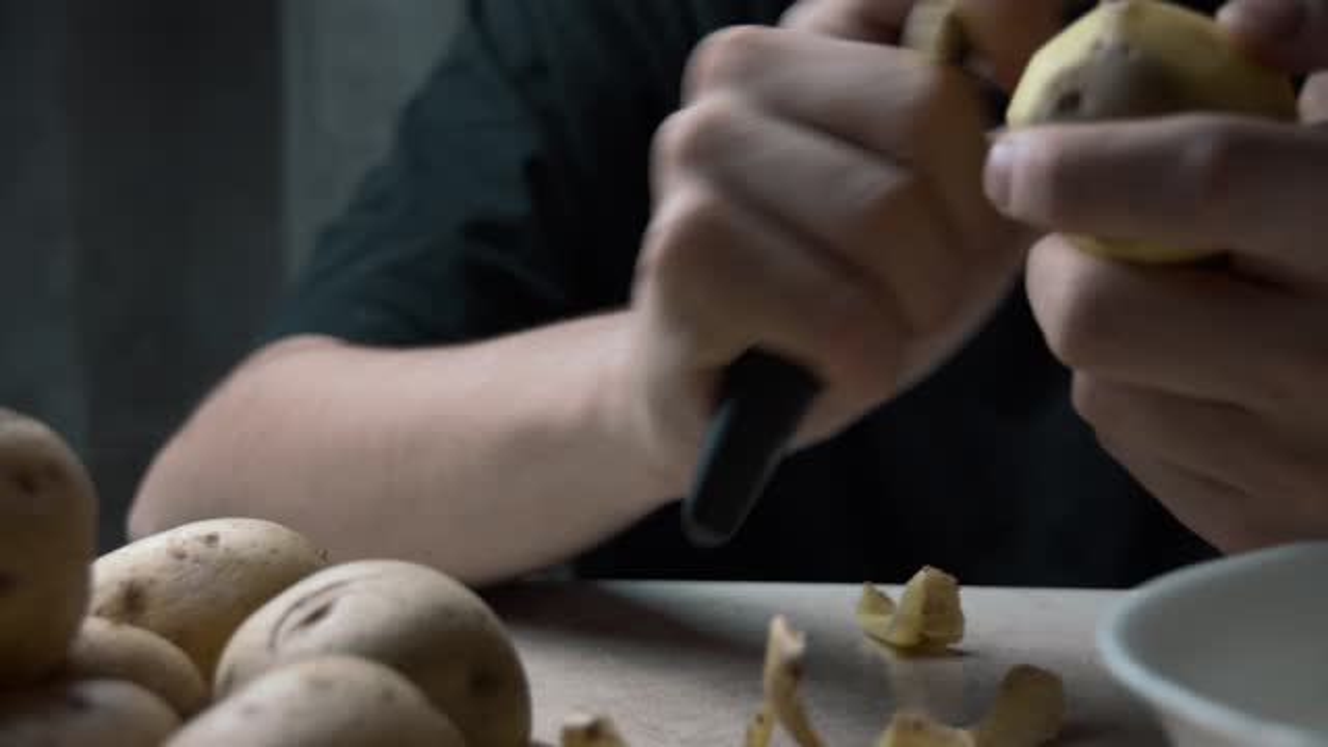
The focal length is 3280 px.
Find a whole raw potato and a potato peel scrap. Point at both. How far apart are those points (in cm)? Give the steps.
Whole raw potato: pixel (200, 582), depth ≈ 95.9 cm
Potato peel scrap: pixel (914, 613), depth ≈ 115.4 cm
Offset in the image plane ≈ 22.5 cm
Depth offset = 115.4 − 95.9 = 19.5 cm
Straight-line distance = √(offset in the image plane² + depth offset²) = √(22.5² + 19.5²) = 29.8 cm
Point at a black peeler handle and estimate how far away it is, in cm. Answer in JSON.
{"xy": [745, 443], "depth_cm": 104.6}
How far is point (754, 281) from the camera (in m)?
1.060
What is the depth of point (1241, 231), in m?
0.960
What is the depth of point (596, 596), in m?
1.266
